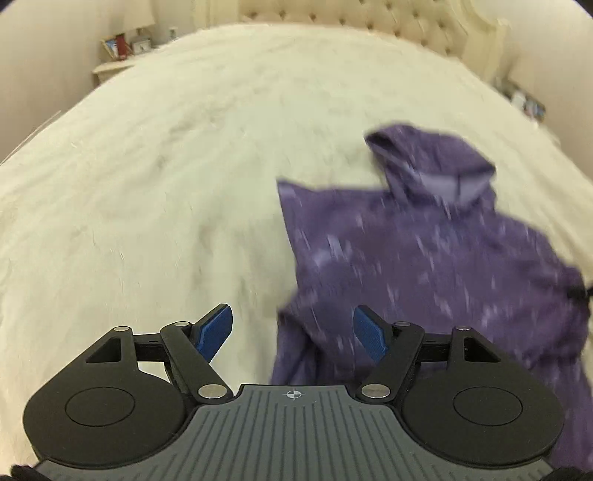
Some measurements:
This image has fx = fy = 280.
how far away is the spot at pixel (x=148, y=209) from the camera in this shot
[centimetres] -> about 27.4 cm
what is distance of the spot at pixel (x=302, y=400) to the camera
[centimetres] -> about 5.8 cm
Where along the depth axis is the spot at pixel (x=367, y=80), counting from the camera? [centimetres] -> about 66.4 cm
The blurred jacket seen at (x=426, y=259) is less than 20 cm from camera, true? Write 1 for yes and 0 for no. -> 0
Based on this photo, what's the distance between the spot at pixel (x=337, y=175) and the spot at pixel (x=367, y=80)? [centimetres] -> about 51.3 cm
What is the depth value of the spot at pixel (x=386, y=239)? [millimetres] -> about 279 mm
